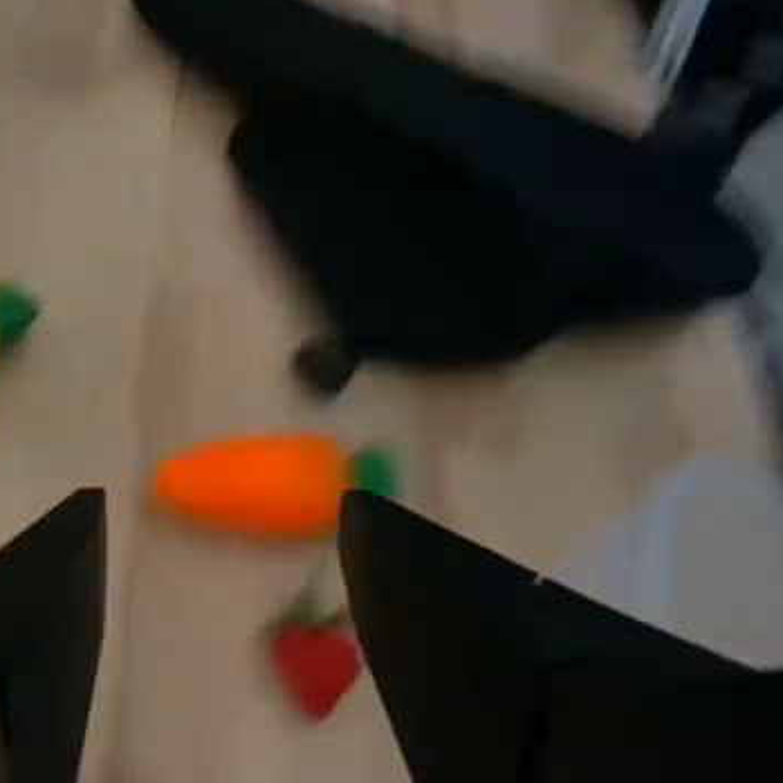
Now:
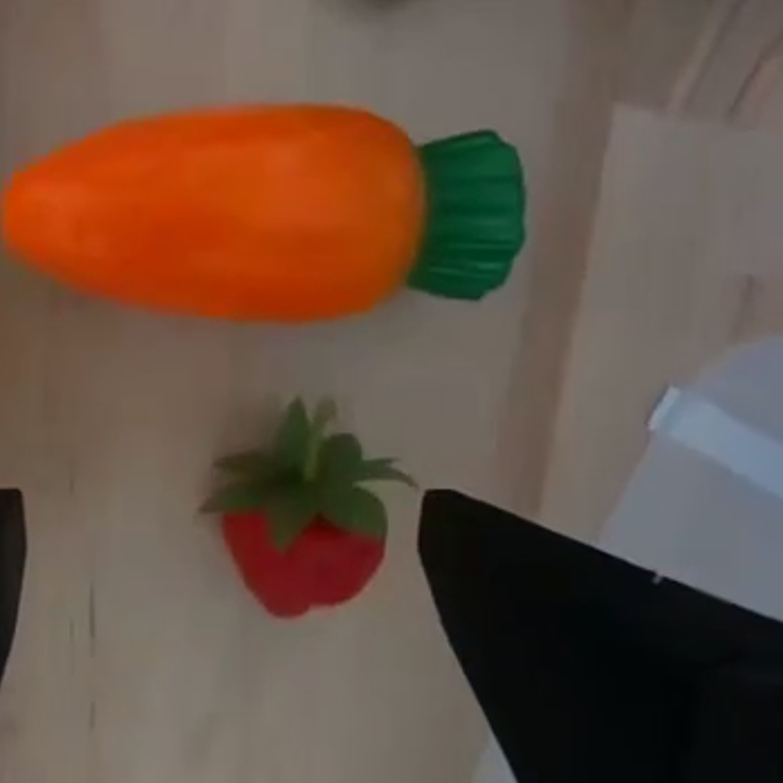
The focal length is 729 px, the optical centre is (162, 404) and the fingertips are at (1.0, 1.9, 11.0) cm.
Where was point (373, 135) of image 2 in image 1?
[327, 447]
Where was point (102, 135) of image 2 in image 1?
[206, 446]
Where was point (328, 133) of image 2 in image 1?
[307, 446]
